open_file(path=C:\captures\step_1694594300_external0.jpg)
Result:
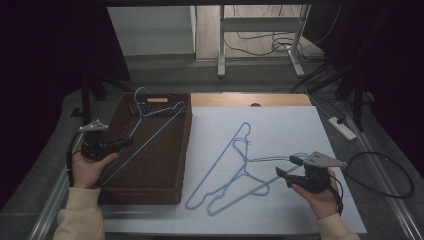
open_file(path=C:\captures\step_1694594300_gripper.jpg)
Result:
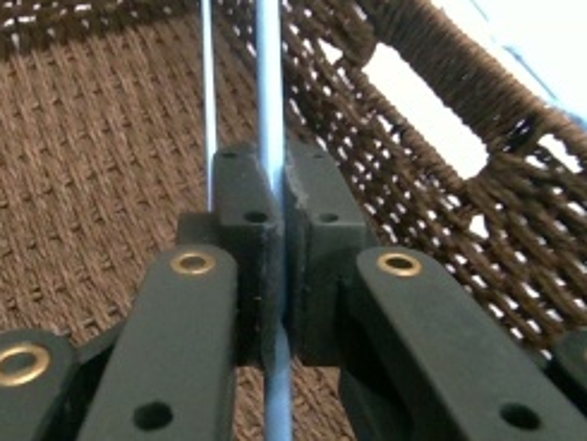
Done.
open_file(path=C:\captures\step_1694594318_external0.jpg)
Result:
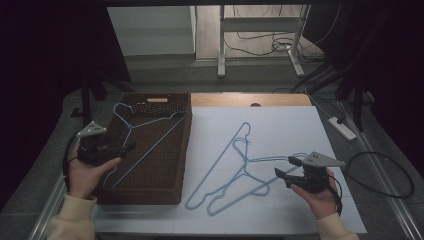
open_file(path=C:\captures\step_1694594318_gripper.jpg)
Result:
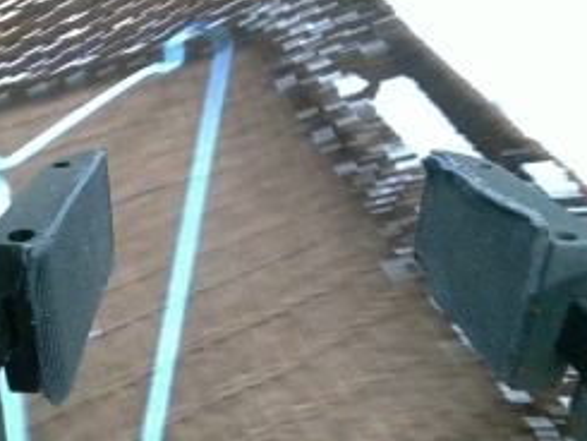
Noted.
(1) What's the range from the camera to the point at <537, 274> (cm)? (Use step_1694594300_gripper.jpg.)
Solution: 22.6 centimetres
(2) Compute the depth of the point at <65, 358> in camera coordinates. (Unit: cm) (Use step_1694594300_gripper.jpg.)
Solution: 6.1 centimetres
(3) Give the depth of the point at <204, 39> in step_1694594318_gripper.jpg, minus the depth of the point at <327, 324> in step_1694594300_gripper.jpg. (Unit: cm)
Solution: 28.3 centimetres
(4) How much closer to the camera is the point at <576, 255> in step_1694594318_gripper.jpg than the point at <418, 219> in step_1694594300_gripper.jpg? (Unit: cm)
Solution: 18.1 centimetres
